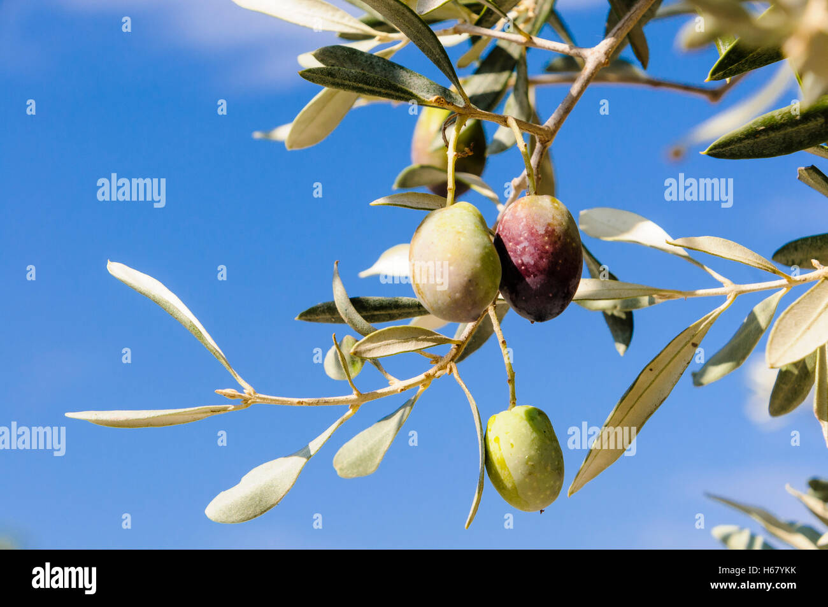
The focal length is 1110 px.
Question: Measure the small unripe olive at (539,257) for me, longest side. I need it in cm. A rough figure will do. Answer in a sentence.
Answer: A ruler laid along the small unripe olive at (539,257) would read about 2 cm.

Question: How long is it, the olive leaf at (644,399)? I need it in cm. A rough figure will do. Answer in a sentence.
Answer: The estimate for the length of the olive leaf at (644,399) is 5 cm.

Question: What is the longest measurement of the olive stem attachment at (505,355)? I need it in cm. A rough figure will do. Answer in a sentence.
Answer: Taking its longest dimension, the olive stem attachment at (505,355) measures about 2 cm.

